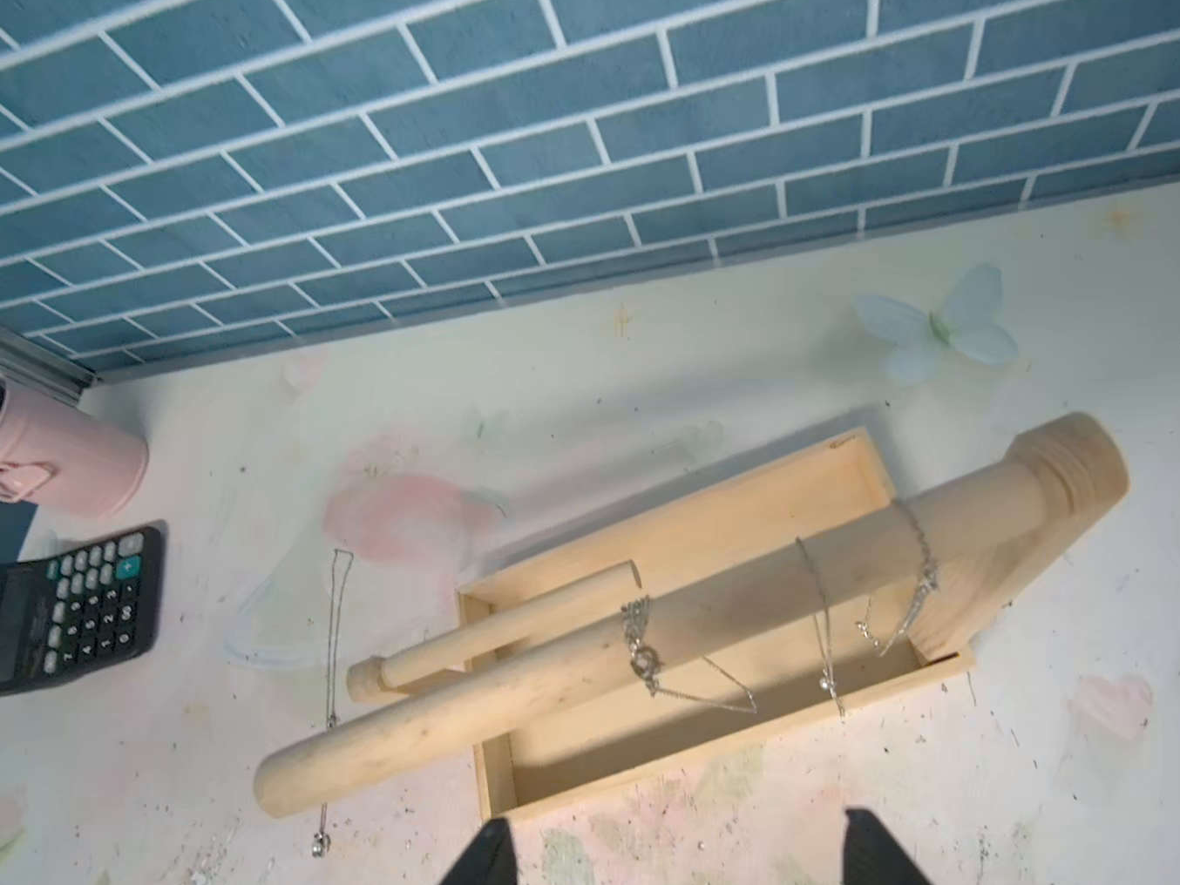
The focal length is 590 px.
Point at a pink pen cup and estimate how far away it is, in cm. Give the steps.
Position in the image: (59, 459)
Endpoints: (14, 501), (59, 401)
Span in the image = √((59 − 14)² + (501 − 401)²) = 110 px
Physical span ≈ 9.4 cm
Depth = focal length × physical span ÷ span in the image = 590 × 9.4 ÷ 110 = 50.4 cm
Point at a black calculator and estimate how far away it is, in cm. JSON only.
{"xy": [71, 608], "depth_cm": 53.2}
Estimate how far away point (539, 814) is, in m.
0.381
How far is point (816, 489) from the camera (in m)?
0.420
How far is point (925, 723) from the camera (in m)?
0.359
